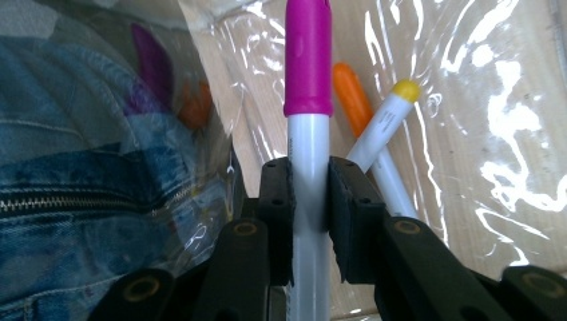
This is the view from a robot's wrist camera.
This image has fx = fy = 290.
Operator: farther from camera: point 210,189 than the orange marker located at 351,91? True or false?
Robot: true
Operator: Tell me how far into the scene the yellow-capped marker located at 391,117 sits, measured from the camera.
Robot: 16.1 cm
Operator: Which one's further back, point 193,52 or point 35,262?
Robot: point 193,52
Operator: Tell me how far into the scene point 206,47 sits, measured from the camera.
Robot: 19.9 cm
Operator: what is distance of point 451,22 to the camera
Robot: 17.6 cm
